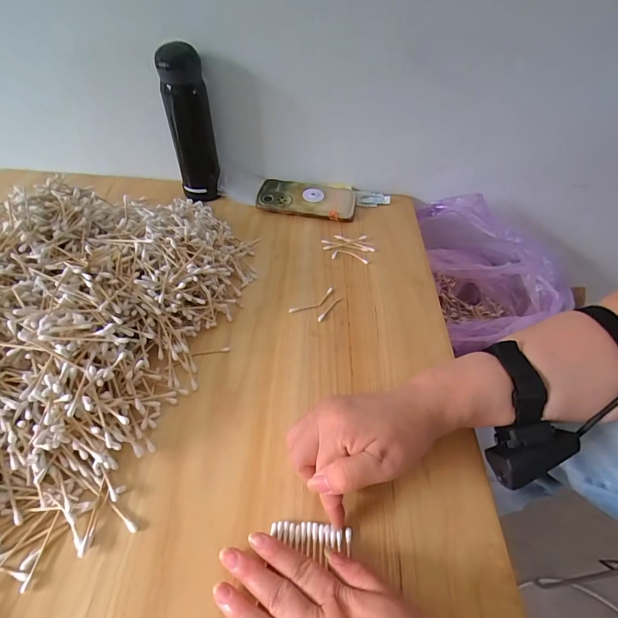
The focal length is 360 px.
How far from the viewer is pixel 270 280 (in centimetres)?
49.8

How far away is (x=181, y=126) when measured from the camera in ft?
1.812

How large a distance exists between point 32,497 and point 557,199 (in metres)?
0.870

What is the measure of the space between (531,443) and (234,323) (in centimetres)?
32.0

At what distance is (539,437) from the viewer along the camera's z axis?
29.8 centimetres

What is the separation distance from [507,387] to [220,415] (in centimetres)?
25.6

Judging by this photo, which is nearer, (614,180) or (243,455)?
(243,455)

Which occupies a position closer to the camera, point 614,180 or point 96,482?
point 96,482

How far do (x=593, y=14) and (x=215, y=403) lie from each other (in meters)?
0.632

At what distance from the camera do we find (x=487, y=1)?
1.100 feet

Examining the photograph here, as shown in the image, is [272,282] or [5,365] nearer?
[5,365]

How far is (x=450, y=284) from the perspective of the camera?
0.701 metres

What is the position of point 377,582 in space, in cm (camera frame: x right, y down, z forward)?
(4.6, 18.3, 24.5)

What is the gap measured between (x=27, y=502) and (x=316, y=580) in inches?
9.22

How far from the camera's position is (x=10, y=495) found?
29.0 centimetres

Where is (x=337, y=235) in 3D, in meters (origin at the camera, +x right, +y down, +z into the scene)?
(0.045, -0.118, 0.574)

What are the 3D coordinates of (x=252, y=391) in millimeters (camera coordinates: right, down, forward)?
(-58, 85, 373)

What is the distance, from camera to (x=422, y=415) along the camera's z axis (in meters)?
0.273

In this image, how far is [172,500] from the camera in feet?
0.982

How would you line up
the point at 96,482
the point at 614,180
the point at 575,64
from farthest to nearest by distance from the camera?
the point at 614,180 → the point at 575,64 → the point at 96,482

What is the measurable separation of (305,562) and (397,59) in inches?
17.36

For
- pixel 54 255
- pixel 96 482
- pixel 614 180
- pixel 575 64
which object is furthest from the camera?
pixel 614 180

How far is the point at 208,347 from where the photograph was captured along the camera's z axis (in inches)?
16.15
